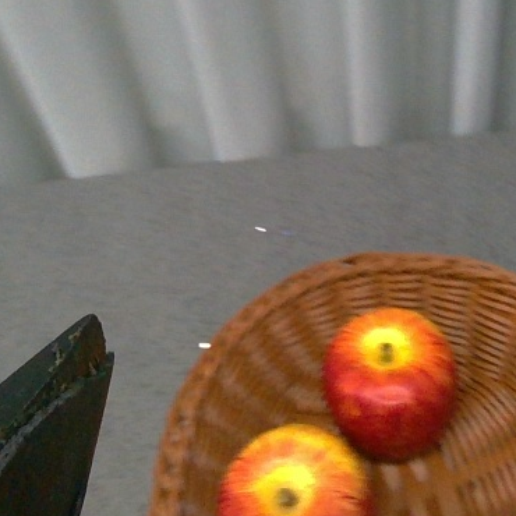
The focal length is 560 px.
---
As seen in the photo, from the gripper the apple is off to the right.
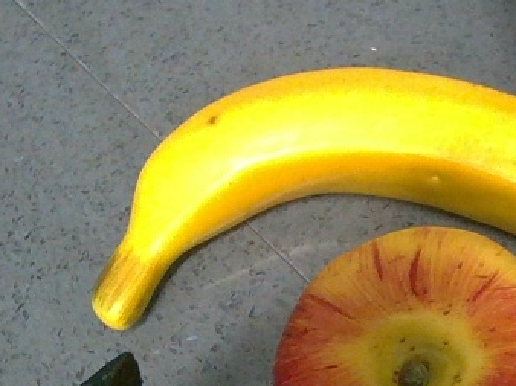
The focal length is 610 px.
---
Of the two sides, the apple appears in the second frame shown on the right.
